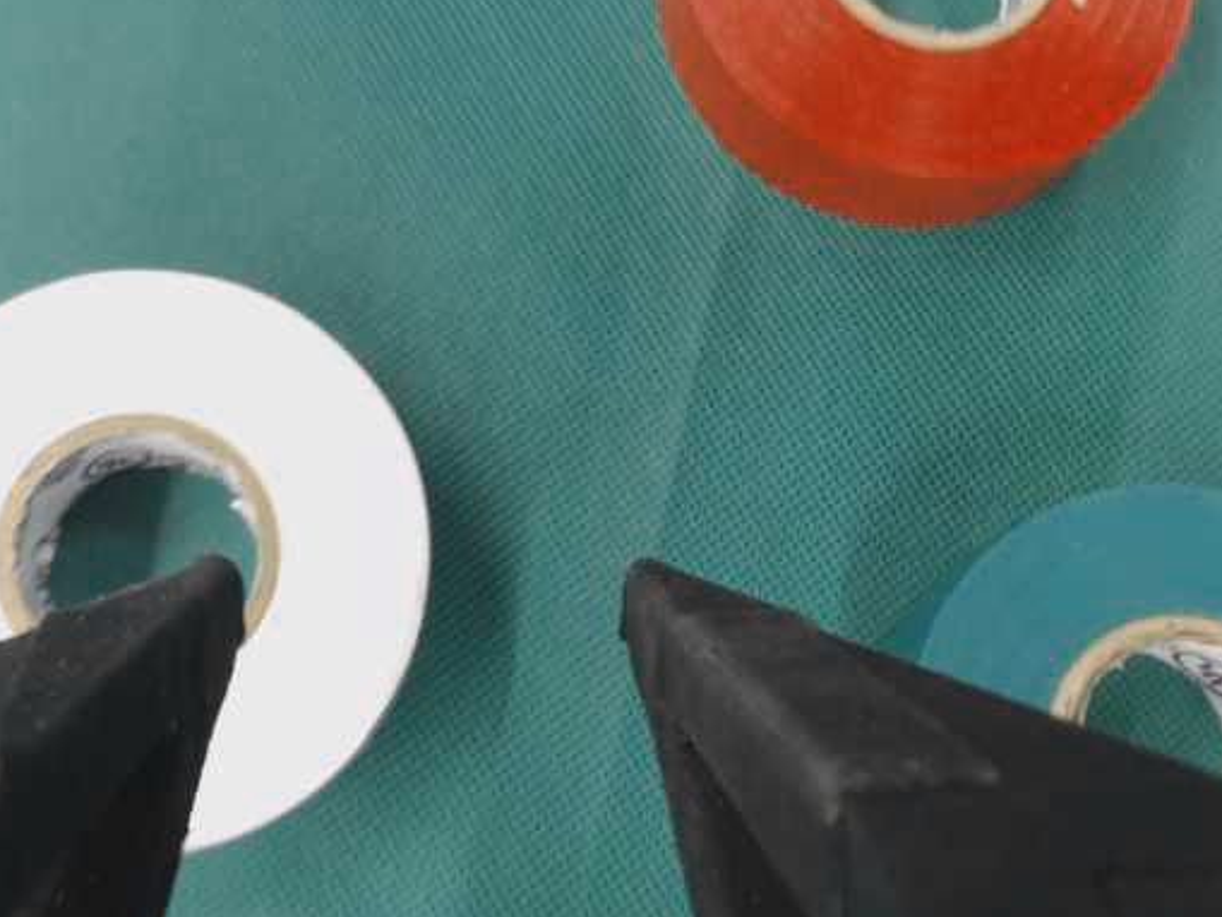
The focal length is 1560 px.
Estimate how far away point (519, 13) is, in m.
0.23
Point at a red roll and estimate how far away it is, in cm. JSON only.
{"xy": [887, 121], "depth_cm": 20.4}
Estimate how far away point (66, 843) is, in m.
0.10
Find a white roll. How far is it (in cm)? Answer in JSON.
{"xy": [102, 373], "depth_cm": 19.6}
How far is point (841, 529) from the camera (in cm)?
21.6
